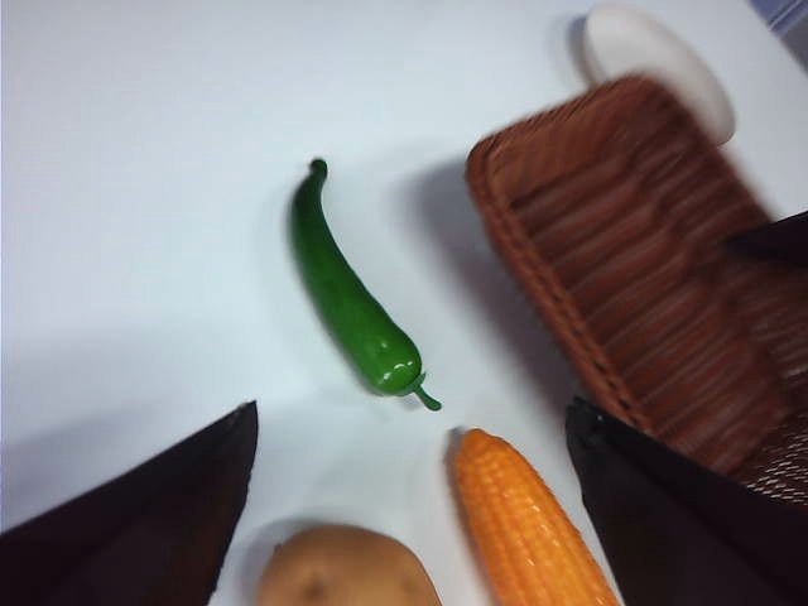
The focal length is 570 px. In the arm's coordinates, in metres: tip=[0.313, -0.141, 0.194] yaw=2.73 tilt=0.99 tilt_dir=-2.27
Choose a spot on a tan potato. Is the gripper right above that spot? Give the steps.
Tan potato: at (330, 564)
Spot straight below the gripper: (265, 549)
Error right in the picture ≈ 0.013 m
Error up in the picture ≈ -0.015 m
Picture right, in the arm's axes = (cos(yaw), sin(yaw)) = (cos(2.73), sin(2.73)) = (-0.916, 0.400)
Picture up, in the arm's axes = (-sin(yaw), cos(yaw)) = (-0.400, -0.916)
Move = error right · picture right + error up · picture up = 0.013 · (-0.916, 0.400) + (-0.015) · (-0.400, -0.916) = (-0.006, 0.019) m
Target = tip + move = (0.313, -0.141) + (-0.006, 0.019) = (0.307, -0.122) m
Distance to move = √((-0.006)² + 0.019²) = 0.01992 m
Lined up (within 0.02 m)? 0.01992 < 0.02, so yes
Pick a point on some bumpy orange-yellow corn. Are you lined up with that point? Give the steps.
Bumpy orange-yellow corn: at (537, 558)
Spot straight below the gripper: (265, 549)
Error right in the picture ≈ 0.111 m
Error up in the picture ≈ -0.005 m
Picture right, in the arm's axes = (cos(yaw), sin(yaw)) = (cos(2.73), sin(2.73)) = (-0.916, 0.400)
Picture up, in the arm's axes = (-sin(yaw), cos(yaw)) = (-0.400, -0.916)
Move = error right · picture right + error up · picture up = 0.111 · (-0.916, 0.400) + (-0.005) · (-0.400, -0.916) = (-0.100, 0.049) m
Target = tip + move = (0.313, -0.141) + (-0.100, 0.049) = (0.213, -0.092) m
Distance to move = √((-0.100)² + 0.049²) = 0.111 m
Lined up (within 0.02 m)? 0.111 ≥ 0.02, so no
